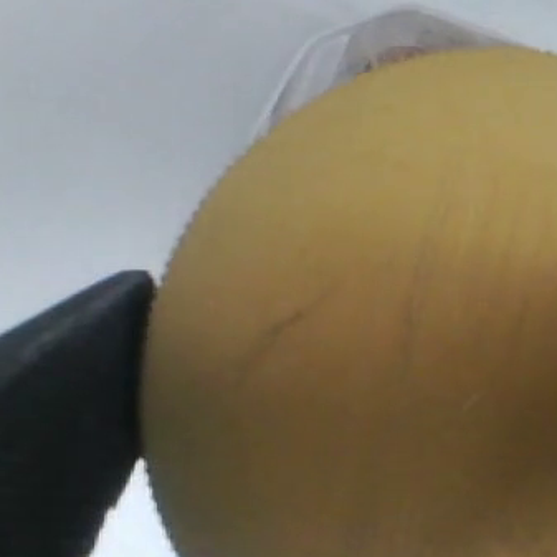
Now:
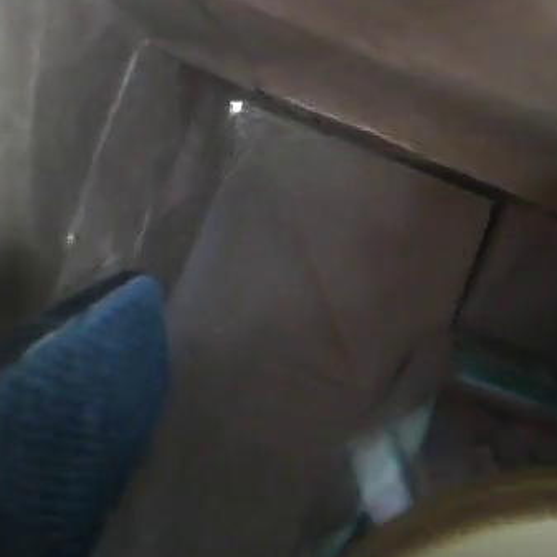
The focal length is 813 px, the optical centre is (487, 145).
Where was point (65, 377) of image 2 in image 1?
on the gripper
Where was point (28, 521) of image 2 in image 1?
on the gripper
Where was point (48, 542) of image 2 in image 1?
on the gripper
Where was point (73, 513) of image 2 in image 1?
on the gripper
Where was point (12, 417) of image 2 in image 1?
on the gripper
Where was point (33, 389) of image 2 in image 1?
on the gripper
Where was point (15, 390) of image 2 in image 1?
on the gripper
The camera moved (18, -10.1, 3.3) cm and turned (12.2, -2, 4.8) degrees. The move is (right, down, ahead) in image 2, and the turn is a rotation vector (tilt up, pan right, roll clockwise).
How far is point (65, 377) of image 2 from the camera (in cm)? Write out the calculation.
Match in image 1: it moves with the camera, so can't triangulate
Depth by eye ≈ 8.2 cm
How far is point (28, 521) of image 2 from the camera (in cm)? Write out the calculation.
Match in image 1: it moves with the camera, so can't triangulate
Depth by eye ≈ 6.7 cm
